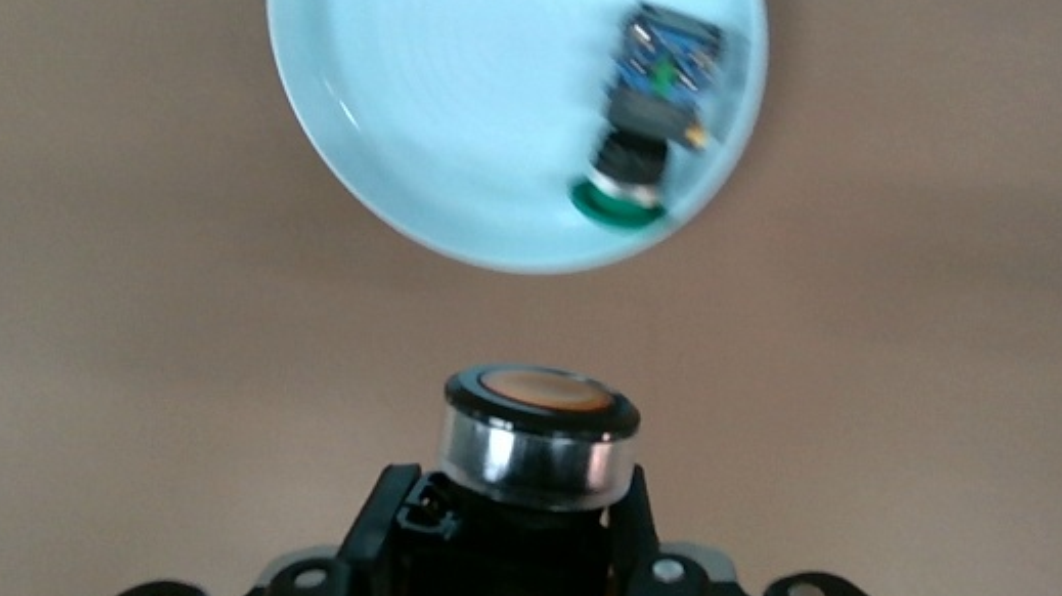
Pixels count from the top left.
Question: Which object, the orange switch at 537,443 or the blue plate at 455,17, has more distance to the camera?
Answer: blue plate

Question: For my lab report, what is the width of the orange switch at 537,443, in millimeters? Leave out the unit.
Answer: 32

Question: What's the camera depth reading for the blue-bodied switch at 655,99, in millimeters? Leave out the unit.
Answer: 274

